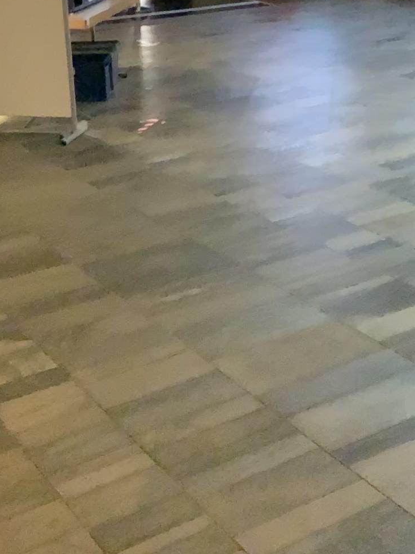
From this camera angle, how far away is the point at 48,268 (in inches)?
160

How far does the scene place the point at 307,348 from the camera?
3.33 metres

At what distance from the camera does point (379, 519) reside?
2.45 meters

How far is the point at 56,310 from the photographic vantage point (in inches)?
144

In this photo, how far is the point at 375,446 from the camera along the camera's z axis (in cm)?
276

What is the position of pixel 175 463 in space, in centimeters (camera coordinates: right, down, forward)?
(-9, 55, 270)

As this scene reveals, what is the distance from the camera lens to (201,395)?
3.05 m

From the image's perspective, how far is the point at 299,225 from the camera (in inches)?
175

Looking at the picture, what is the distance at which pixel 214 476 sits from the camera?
264 centimetres

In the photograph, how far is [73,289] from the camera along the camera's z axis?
3845mm
